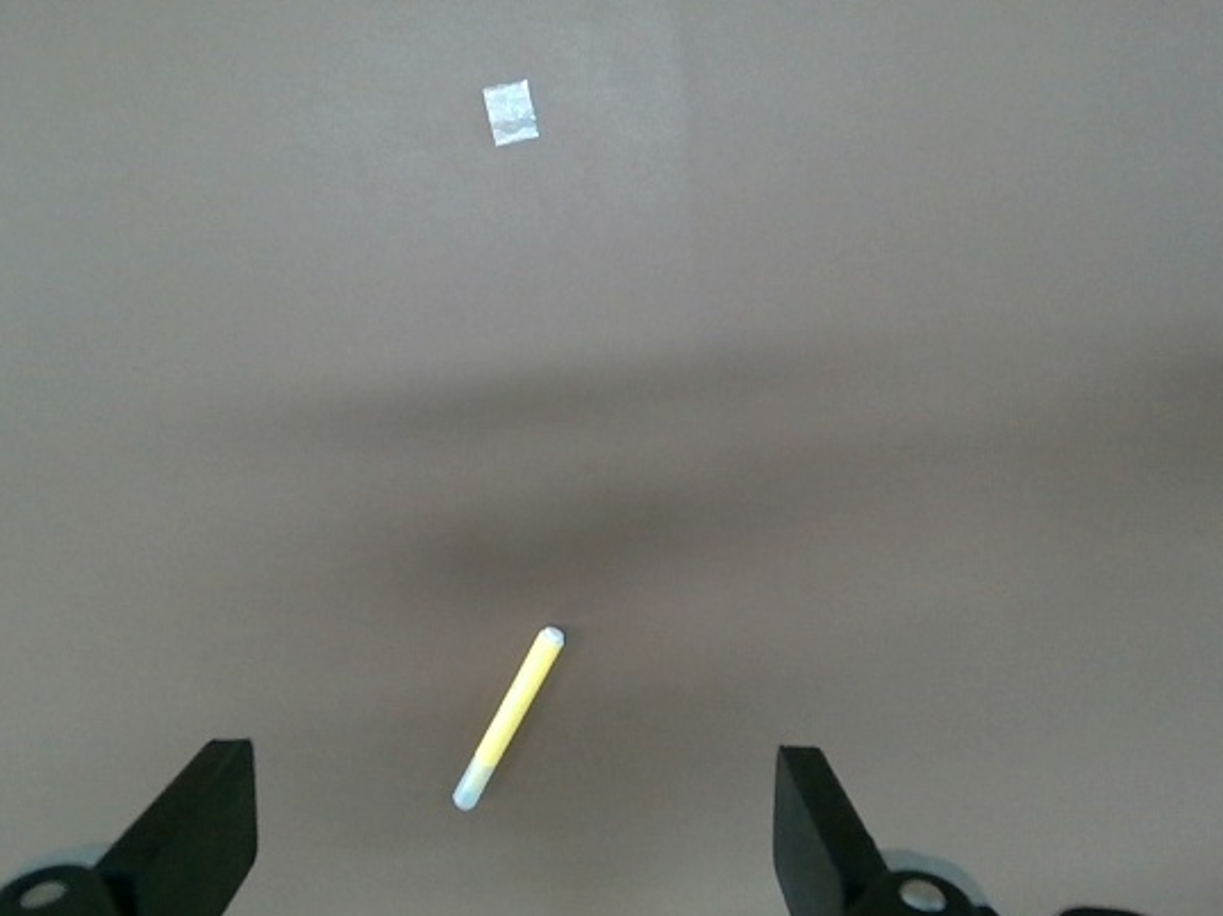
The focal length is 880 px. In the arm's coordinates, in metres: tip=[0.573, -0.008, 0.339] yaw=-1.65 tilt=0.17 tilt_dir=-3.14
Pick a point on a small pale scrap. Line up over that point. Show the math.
Small pale scrap: at (508, 101)
Going straight down, the gripper lands at: (545, 385)
Error right in the image ≈ -0.015 m
Error up in the image ≈ 0.152 m
Image right, in the arm's axes = (cos(yaw), sin(yaw)) = (cos(-1.65), sin(-1.65)) = (-0.079, -0.997)
Image up, in the arm's axes = (-sin(yaw), cos(yaw)) = (0.997, -0.079)
Move = error right × image right + error up × image up = -0.015 × (-0.079, -0.997) + 0.152 × (0.997, -0.079) = (0.153, 0.003) m
Goal = tip + move = (0.573, -0.008) + (0.153, 0.003) = (0.726, -0.005) m
Distance to move = √(0.153² + 0.003²) = 0.153 m
Already lined up (within 0.02 m)? 0.153 ≥ 0.02, so no
